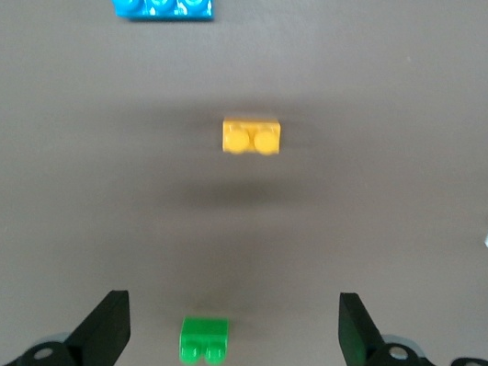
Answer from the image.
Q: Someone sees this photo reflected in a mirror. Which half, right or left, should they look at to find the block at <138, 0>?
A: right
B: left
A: A
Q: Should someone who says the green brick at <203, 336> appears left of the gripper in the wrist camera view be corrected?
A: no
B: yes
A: A
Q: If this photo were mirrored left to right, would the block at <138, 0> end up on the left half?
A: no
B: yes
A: A
